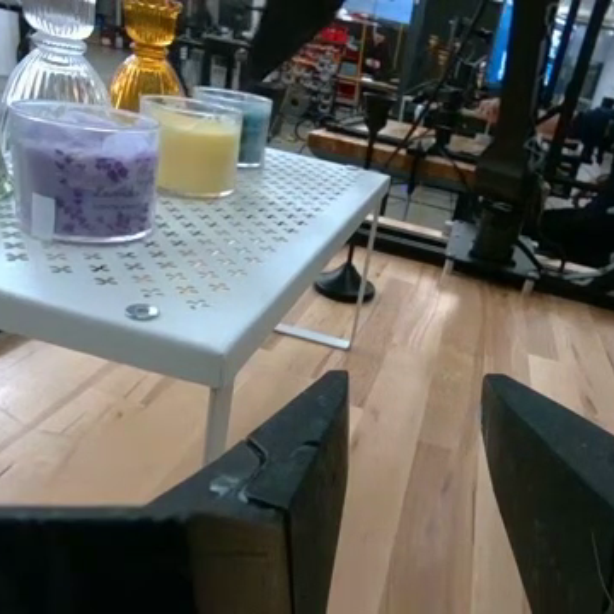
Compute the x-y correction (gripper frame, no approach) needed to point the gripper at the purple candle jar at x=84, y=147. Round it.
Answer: It's 12 cm left and 4 cm up.
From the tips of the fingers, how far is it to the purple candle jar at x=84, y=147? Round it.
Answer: I'd put it at 17 cm.
